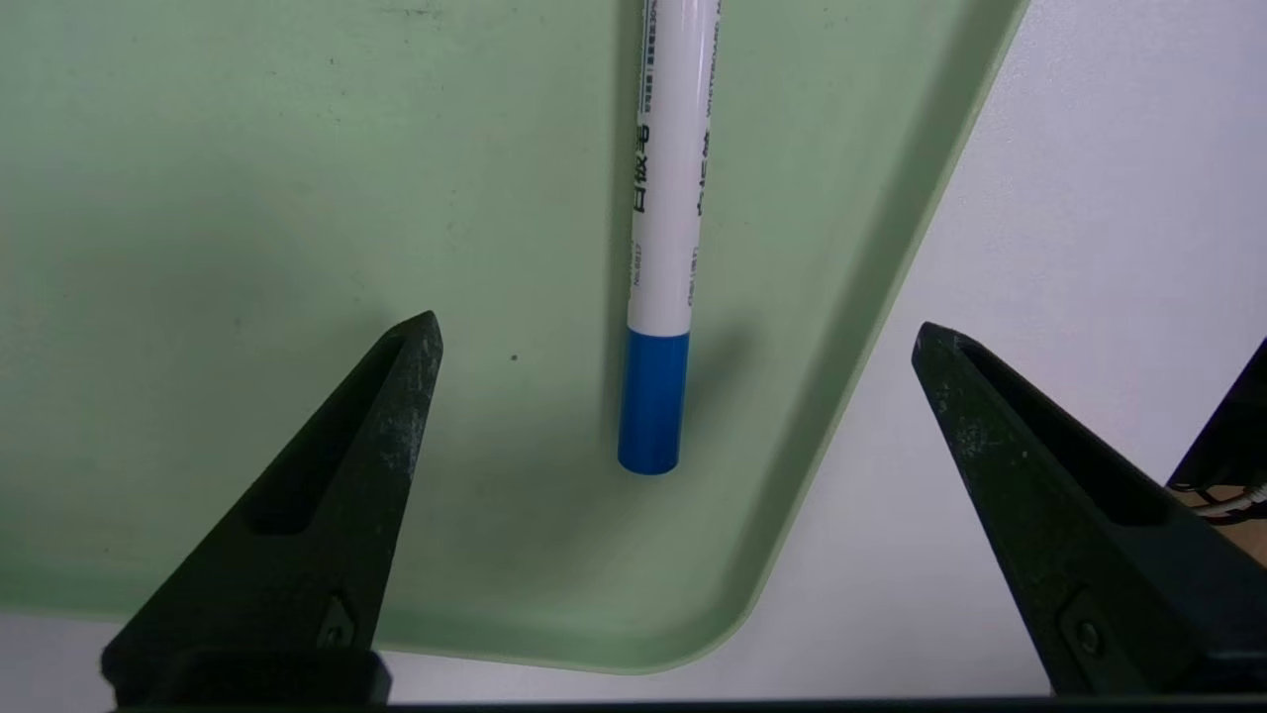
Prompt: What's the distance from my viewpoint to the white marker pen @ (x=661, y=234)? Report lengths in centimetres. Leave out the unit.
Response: 14.3

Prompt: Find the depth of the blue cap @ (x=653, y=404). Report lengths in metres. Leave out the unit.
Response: 0.158

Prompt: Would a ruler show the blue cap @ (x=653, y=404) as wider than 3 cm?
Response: No

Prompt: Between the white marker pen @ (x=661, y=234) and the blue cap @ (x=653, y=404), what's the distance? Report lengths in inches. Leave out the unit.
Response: 1.7

